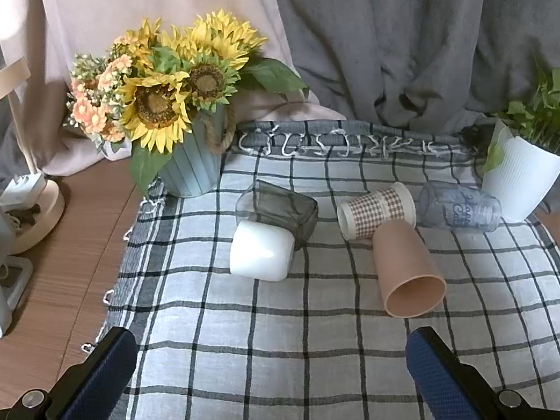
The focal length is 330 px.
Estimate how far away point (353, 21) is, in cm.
40.6
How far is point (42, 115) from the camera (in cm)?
52.9
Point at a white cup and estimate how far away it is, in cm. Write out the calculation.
Position in the image: (261, 250)
Endpoints: (231, 245), (291, 257)
Size in pixels = sqrt((291 - 231)^2 + (257 - 245)^2) = 61 px
True size ≈ 6.8 cm
Depth = focal length * true size / size in pixels = 330 * 6.8 / 61 = 36.8 cm
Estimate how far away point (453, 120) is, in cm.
54.0
